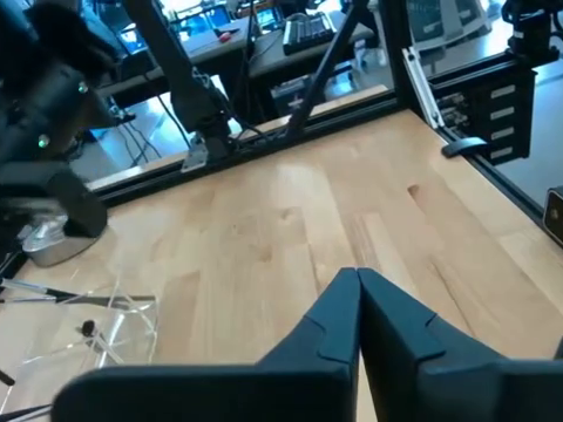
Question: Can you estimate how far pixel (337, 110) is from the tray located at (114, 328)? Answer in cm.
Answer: 53.5 cm.

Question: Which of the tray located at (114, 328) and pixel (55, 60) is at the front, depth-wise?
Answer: Pixel (55, 60).

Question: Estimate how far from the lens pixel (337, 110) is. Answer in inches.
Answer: 29.3 in.

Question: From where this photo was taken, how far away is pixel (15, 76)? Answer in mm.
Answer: 279 mm.

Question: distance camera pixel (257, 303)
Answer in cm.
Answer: 40.7 cm.

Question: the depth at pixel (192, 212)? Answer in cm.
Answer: 63.2 cm.

